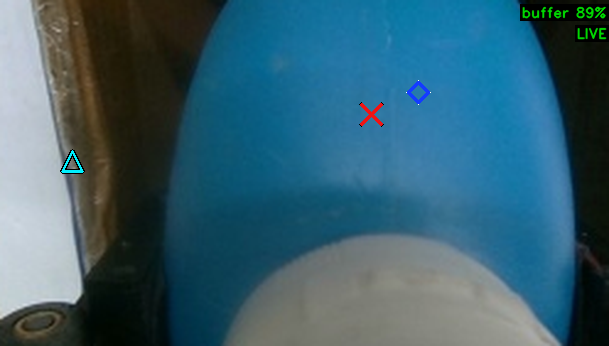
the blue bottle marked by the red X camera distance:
0.07 meters.
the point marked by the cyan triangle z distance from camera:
0.09 meters.
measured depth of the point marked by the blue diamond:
0.07 meters.
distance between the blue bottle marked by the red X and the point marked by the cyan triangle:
0.05 meters.
